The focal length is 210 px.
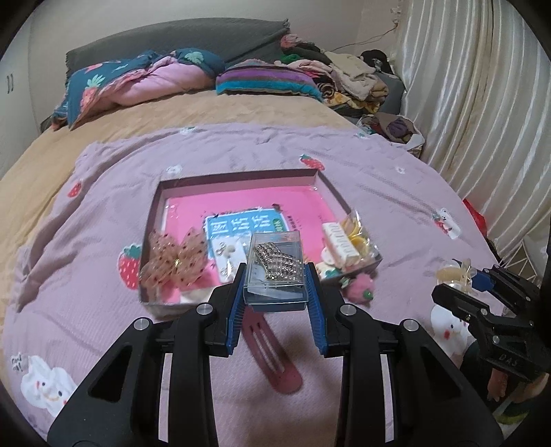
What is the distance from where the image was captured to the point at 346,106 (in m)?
1.499

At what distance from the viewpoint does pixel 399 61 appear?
126.2 cm

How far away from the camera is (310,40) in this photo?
60.36 inches

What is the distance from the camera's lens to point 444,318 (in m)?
0.225

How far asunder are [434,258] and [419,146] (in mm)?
1381

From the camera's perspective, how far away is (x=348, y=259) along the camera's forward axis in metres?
0.251

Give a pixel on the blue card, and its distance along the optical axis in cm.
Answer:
(246,225), 32.0 cm

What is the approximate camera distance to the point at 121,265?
23.4 centimetres

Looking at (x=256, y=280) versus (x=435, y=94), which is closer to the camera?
(x=256, y=280)

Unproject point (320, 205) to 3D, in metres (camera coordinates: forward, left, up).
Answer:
(0.380, -0.083, 0.026)

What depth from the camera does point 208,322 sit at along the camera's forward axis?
7.2cm

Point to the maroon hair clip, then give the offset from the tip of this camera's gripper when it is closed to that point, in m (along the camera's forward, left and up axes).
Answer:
[272, 354], offset (0.060, 0.003, -0.108)

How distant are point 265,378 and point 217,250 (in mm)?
166

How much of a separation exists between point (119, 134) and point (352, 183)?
0.769 meters

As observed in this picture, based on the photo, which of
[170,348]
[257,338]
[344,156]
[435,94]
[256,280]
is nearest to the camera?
[170,348]

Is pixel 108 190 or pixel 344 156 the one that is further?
pixel 344 156

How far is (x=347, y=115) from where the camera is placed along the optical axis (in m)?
1.557

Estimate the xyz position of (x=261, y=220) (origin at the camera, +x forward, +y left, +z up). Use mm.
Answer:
(330, 22, -2)

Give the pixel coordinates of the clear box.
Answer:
[275, 271]

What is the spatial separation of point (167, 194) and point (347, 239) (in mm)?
305
